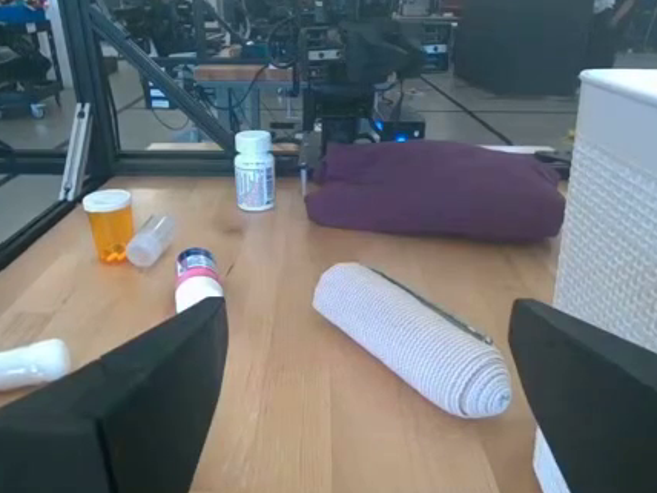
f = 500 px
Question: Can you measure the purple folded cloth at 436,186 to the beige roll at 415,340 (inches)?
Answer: About 10.7 in, straight-line.

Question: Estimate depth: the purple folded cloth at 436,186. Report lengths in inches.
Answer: 22.0 in.

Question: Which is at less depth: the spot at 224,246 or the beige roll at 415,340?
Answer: The beige roll at 415,340 is closer.

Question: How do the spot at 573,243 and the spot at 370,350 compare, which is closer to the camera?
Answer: It's the spot at 573,243.

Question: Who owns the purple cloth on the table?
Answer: The photo cannot show its owner.

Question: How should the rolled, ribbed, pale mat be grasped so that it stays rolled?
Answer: Gently around its middle, across the roll.

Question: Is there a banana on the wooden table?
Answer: No, there is no banana on the table.

